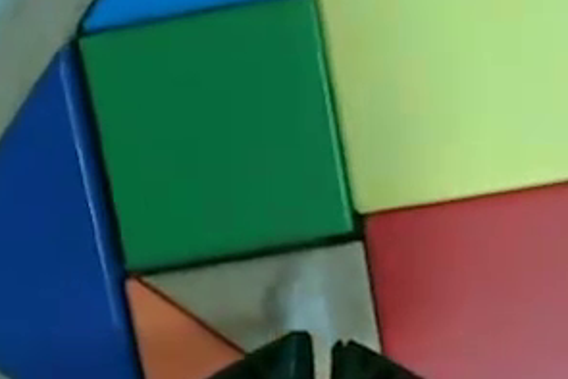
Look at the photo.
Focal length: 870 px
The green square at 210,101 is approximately 3.5 centimetres in width.
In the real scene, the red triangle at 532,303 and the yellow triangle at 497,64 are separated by 3.7 centimetres, point to point.
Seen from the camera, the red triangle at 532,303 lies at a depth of 13.5 centimetres.
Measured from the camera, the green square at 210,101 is 12.9 centimetres away.
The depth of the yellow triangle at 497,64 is 12.7 centimetres.
